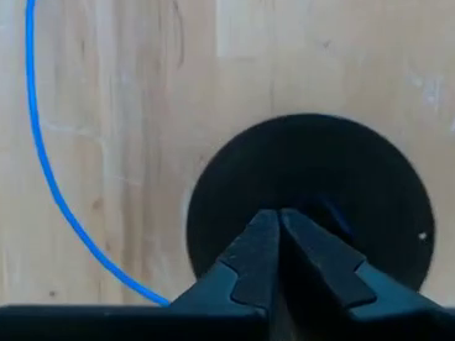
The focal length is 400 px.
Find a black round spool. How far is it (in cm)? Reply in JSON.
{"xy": [310, 163], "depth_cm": 13.5}
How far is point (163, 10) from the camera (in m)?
0.14
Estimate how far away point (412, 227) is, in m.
0.14
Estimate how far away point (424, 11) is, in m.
0.13
